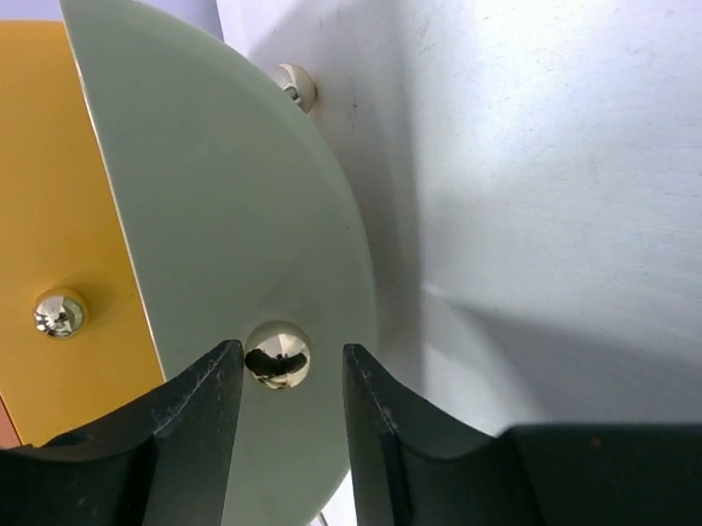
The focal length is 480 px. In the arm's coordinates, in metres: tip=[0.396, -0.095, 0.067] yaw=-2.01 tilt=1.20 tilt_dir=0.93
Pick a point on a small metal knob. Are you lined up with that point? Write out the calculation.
Small metal knob: pixel (61, 308)
Spot straight below the gripper: (292, 351)
Offset right in the picture: about -0.081 m
Offset up in the picture: about -0.025 m, after correcting for the viewing angle (in raw pixels, the point is above the landing spot)
Picture right, in the arm's axes = (cos(yaw), sin(yaw)) = (cos(-2.01), sin(-2.01)) = (-0.425, -0.905)
Picture up, in the arm's axes = (-sin(yaw), cos(yaw)) = (0.905, -0.425)
Move = offset right * picture right + offset up * picture up = -0.081 * (-0.425, -0.905) + (-0.025) * (0.905, -0.425) = (0.012, 0.084) m
Target = tip + move = (0.396, -0.095) + (0.012, 0.084) = (0.408, -0.011) m
Distance to move = sqrt(0.012^2 + 0.084^2) = 0.085 m
Lined up (within 0.02 m)? 0.085 >= 0.02, so no
